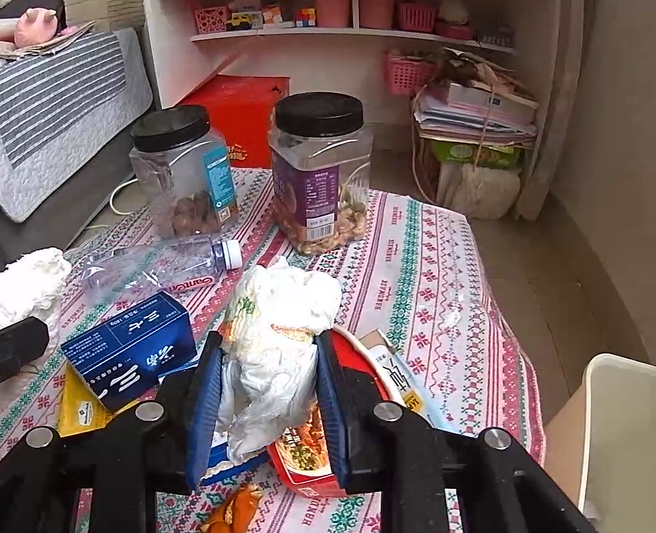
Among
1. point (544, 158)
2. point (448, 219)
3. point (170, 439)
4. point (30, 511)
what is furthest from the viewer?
point (544, 158)

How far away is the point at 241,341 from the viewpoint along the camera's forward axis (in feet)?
0.333

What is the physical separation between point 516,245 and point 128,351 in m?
0.913

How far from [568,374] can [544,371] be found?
6.1 centimetres

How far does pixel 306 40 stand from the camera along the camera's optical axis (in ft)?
3.392

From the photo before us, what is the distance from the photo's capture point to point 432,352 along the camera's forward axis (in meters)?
0.330

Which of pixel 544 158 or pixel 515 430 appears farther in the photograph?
pixel 544 158

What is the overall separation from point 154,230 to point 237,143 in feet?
1.702

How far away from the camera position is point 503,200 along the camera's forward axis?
35.42 inches

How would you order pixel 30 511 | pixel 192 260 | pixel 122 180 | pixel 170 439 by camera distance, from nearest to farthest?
pixel 30 511
pixel 170 439
pixel 192 260
pixel 122 180

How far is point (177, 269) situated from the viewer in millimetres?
359

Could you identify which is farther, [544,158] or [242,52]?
[242,52]

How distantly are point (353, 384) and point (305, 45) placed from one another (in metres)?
1.212

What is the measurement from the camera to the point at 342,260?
424 mm

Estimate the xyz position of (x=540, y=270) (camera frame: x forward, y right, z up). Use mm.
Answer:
(813, 537, -16)

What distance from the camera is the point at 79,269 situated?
40.7 cm

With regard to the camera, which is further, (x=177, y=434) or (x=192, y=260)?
(x=192, y=260)

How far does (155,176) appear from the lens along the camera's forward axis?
1.210 ft

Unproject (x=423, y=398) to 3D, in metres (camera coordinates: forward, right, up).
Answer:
(0.251, 0.072, -0.096)

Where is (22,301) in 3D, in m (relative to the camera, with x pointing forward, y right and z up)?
(0.111, -0.123, -0.016)

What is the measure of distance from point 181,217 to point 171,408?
1.245 feet

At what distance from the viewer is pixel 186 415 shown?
75 mm

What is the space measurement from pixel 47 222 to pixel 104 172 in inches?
10.34
